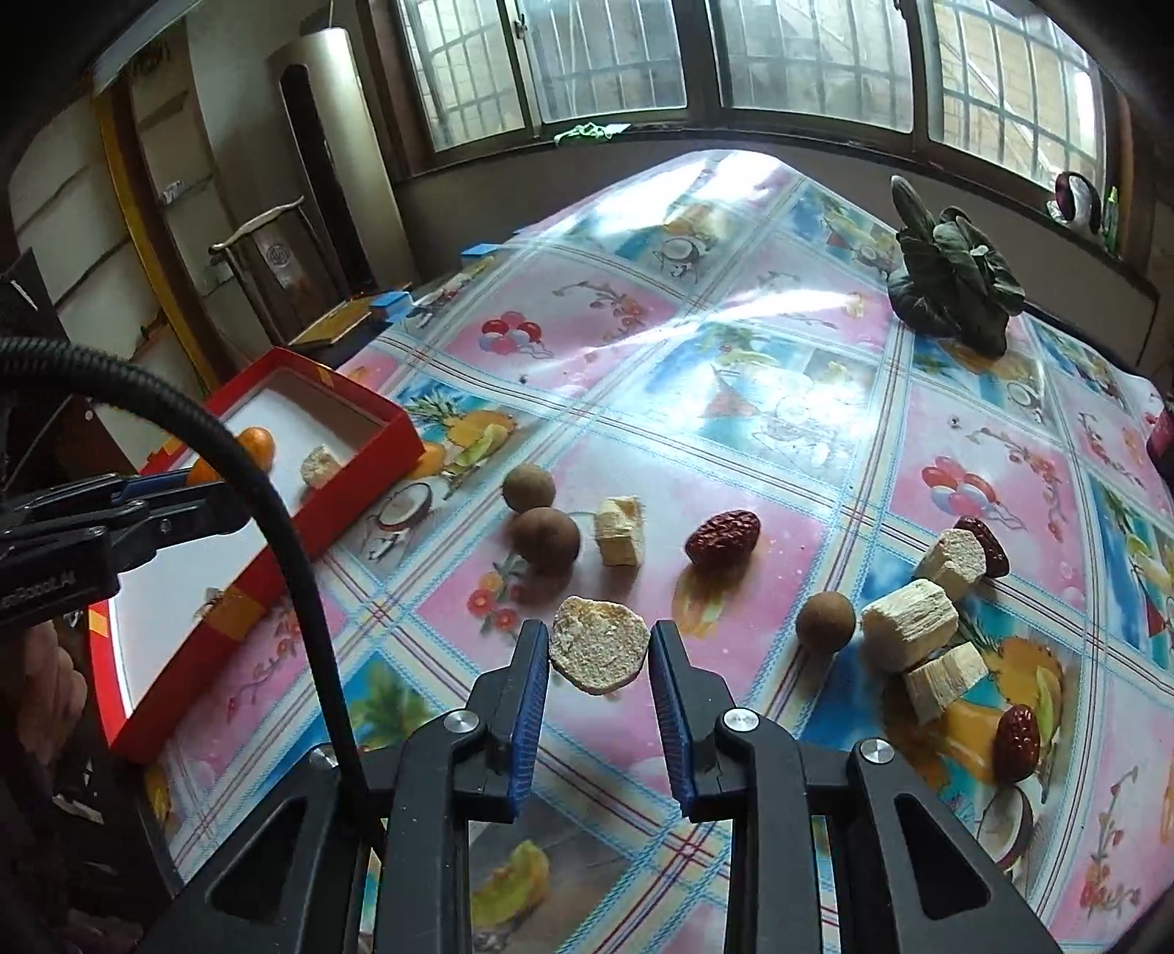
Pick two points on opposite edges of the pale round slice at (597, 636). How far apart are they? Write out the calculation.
True size ≈ 2.5 cm
Edge pixels: (585, 693), (606, 601)
Size in the image = √((606 − 585)² + (693 − 601)²) = 94 px
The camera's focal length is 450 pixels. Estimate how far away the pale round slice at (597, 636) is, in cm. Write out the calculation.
Distance = focal length × true size ÷ size in the image = 450 × 2.5 ÷ 94 = 12.0 cm
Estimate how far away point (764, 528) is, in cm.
17.6
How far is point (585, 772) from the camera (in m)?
0.128
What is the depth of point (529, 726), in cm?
8.6
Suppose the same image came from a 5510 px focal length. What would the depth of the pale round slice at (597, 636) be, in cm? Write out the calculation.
Distance = focal length × true size ÷ size in the image = 5510 × 2.5 ÷ 94 = 146.5 cm
